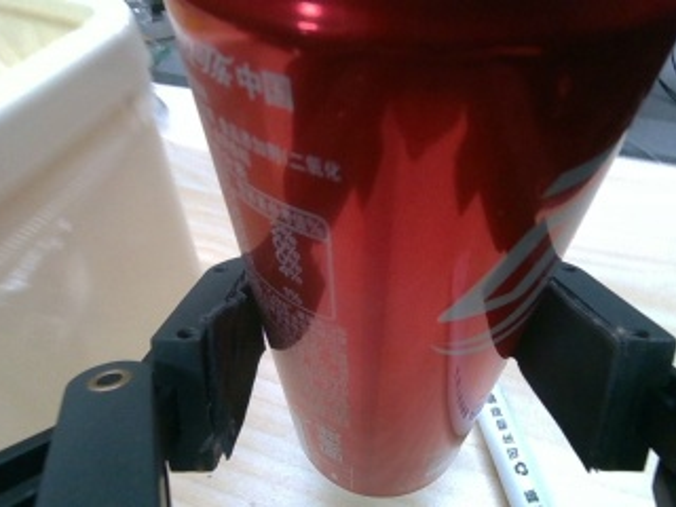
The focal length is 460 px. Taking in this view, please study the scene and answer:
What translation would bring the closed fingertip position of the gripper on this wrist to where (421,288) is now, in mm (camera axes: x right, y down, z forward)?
(0, -2, -53)

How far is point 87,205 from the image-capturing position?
12.8 centimetres

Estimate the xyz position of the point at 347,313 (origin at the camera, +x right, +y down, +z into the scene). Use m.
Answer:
(0.001, 0.008, 0.064)

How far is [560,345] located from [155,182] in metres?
0.134

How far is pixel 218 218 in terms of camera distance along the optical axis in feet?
0.945

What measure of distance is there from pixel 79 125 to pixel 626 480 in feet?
0.749

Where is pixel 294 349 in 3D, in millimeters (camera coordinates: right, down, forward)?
(-7, 16, 78)

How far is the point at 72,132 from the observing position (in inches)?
4.59

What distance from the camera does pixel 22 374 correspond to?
0.125 metres

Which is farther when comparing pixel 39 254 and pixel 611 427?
pixel 39 254

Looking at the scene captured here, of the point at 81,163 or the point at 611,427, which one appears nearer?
the point at 611,427

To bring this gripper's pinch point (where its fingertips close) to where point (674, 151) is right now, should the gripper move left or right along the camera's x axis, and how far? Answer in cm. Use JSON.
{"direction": "right", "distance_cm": 102.7}

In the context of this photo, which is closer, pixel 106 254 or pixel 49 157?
pixel 49 157

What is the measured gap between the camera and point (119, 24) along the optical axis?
0.414ft

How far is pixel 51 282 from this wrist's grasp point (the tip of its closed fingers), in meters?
0.086

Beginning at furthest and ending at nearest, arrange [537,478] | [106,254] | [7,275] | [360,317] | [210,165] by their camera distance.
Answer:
[210,165] > [537,478] > [106,254] > [7,275] > [360,317]

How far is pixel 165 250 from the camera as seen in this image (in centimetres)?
17.4

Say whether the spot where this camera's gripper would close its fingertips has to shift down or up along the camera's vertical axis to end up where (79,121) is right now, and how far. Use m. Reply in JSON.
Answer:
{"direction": "up", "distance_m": 0.040}

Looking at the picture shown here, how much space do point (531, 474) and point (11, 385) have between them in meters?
0.174

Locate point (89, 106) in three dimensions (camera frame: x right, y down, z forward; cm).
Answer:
(-6.4, -3.8, 11.9)

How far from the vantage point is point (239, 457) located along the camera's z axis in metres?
0.191

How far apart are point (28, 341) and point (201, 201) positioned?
0.187 m

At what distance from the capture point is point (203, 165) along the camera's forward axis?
1.068ft

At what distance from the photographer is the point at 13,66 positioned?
174 millimetres

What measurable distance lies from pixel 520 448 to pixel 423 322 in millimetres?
145

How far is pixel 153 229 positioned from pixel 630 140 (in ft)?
5.375

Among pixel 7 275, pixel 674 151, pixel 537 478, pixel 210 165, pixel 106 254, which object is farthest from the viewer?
pixel 674 151
